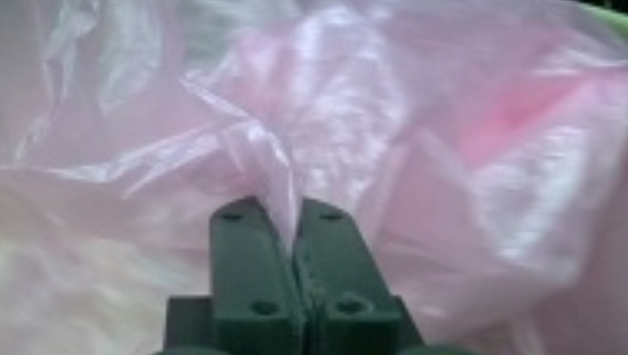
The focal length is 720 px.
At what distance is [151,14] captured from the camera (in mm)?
140

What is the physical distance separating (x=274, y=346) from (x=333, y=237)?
0.021 m

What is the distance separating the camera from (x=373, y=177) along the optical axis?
0.374 feet

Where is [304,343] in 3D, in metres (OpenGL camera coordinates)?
(-0.001, -0.019, -0.082)

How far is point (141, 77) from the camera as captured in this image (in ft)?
0.419

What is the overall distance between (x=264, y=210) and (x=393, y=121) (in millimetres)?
31

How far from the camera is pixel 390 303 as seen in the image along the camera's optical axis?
0.262ft

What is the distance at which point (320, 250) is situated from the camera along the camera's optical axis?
0.091 metres

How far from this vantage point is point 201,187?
111 millimetres

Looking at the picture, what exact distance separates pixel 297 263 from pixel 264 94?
1.66 inches

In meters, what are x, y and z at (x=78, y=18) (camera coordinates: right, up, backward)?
(-0.046, 0.031, -0.136)

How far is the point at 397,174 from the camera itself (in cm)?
11.6

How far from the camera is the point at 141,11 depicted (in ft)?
0.459

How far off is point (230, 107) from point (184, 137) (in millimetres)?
10

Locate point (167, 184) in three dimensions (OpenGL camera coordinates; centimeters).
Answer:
(-2.3, -0.1, -11.2)

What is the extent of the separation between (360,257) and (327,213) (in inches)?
0.52

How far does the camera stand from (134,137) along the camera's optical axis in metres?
0.120

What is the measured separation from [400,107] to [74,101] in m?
0.056
